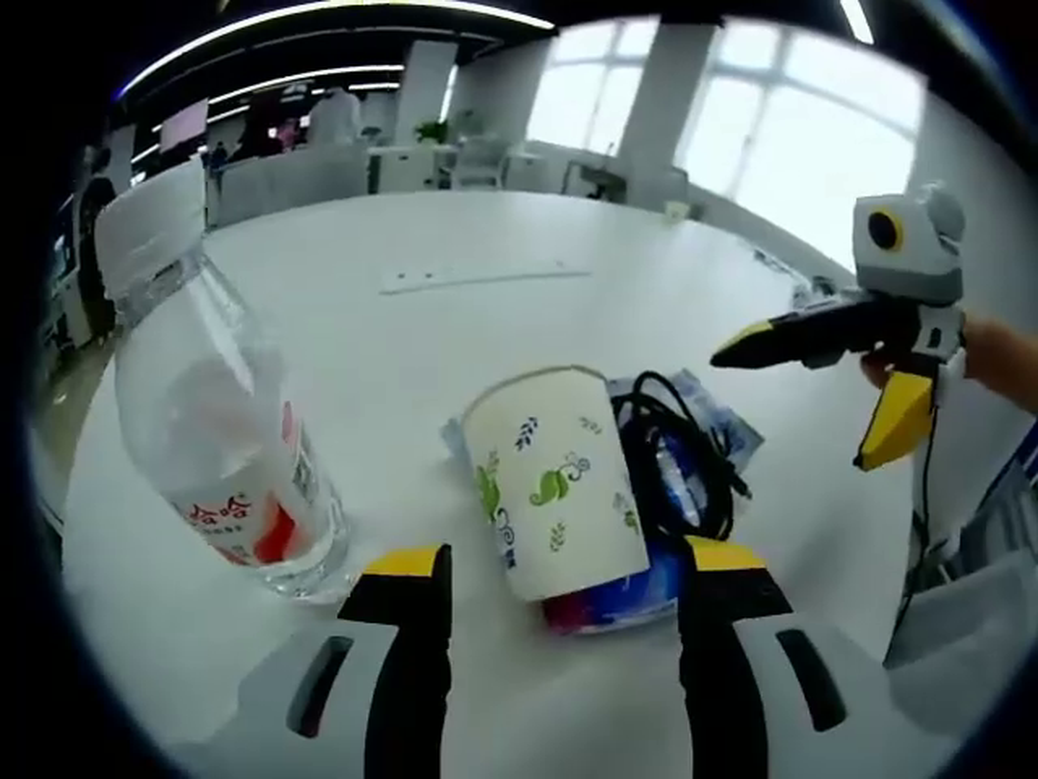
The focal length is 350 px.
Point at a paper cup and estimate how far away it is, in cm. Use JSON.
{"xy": [553, 482], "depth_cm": 11.2}
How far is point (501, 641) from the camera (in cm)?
13.1
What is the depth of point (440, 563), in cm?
9.0
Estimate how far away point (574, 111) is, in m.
2.63
